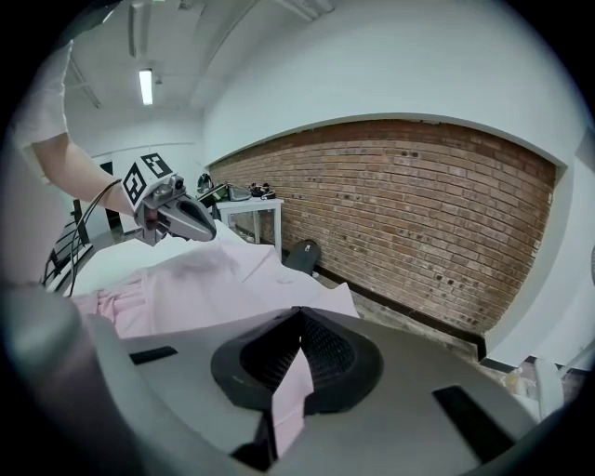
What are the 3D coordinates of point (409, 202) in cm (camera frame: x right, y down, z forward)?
(71.7, -25.8, 77.3)

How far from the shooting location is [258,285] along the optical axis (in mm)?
240

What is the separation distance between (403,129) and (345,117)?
15.72 inches

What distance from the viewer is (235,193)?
45.52 inches

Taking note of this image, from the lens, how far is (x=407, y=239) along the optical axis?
2.757ft

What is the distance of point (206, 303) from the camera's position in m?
0.176

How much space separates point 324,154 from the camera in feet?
3.521

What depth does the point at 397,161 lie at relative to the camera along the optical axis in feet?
2.435

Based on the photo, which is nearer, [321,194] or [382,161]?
[382,161]

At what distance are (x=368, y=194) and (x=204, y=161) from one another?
4.083 meters

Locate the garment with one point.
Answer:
(195,280)

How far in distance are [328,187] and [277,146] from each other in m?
0.819

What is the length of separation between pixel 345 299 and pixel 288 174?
1.459m

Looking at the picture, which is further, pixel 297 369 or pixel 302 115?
pixel 302 115

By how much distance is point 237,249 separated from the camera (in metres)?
0.341

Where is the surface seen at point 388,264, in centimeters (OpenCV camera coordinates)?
(67.9, 17.9, 98.1)

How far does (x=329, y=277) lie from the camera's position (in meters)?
1.394

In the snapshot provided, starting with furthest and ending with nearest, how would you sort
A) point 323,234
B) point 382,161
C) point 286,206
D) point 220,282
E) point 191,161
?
point 191,161
point 286,206
point 323,234
point 382,161
point 220,282
